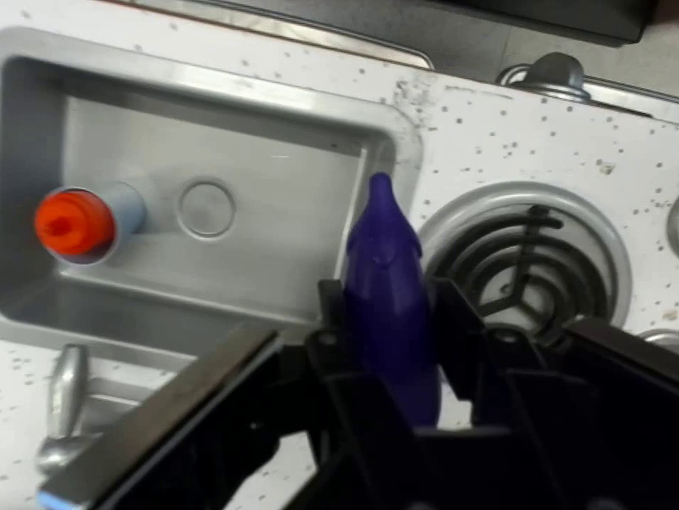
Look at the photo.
[INFO] dark purple eggplant pixel: (383, 282)
[INFO] depth to the spot at (275, 76) (mm): 288
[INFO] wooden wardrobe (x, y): Wooden wardrobe not visible.
